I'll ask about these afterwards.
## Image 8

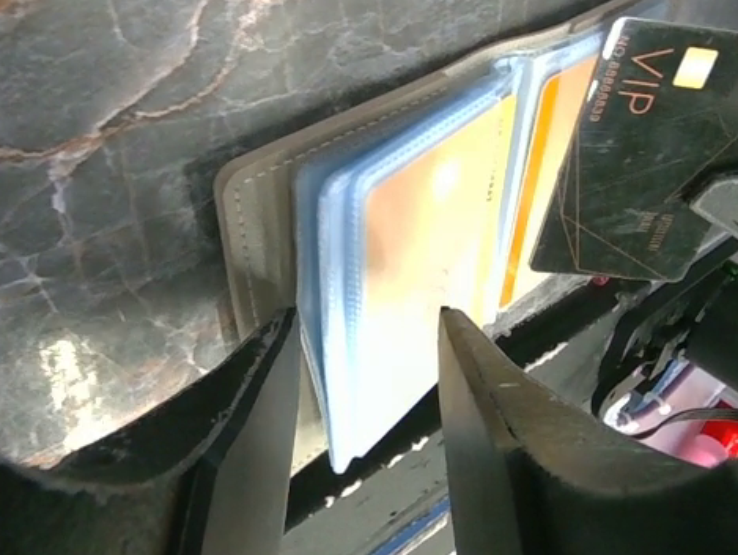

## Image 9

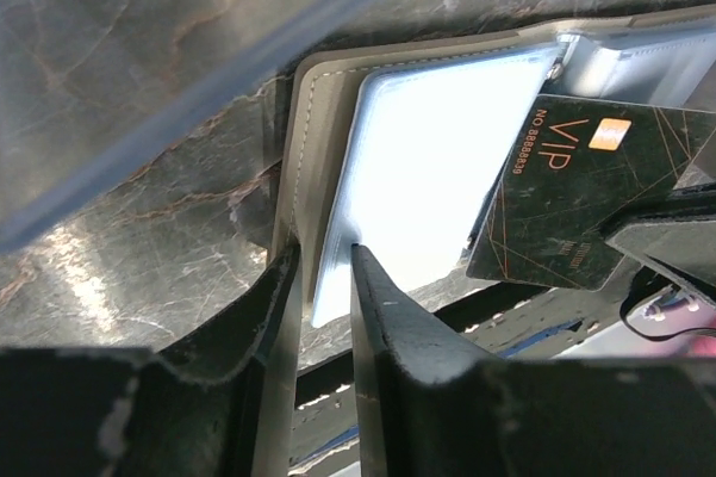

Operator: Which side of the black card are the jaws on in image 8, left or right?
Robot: left
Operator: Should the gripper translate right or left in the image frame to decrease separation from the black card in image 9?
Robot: right
